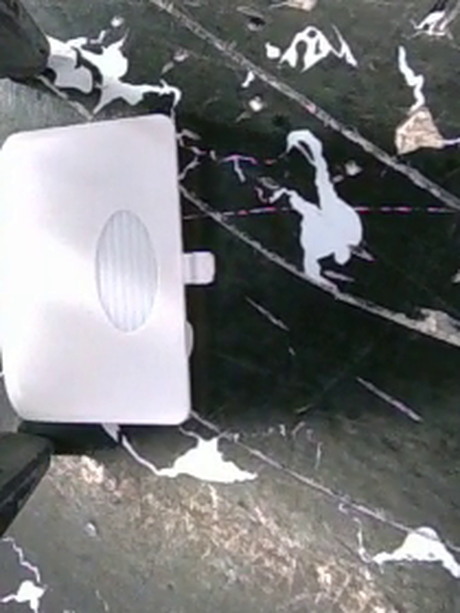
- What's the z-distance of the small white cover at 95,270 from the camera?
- about 13.6 centimeters
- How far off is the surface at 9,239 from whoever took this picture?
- about 14.1 centimeters
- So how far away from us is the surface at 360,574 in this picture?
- about 12.8 centimeters
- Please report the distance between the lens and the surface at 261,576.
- about 13.4 centimeters
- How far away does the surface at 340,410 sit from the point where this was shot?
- about 12.8 centimeters
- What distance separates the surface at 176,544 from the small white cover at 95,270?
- about 4.6 centimeters
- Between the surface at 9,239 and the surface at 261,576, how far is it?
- about 6.7 centimeters
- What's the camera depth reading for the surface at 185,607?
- about 14.0 centimeters
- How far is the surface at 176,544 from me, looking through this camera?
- about 14.0 centimeters
